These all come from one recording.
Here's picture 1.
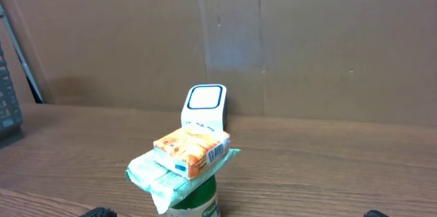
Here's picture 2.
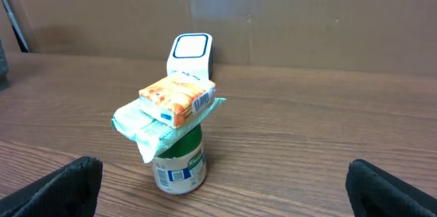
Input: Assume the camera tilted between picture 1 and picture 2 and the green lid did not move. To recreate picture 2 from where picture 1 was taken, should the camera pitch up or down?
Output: down
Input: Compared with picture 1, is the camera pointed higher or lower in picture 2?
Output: lower
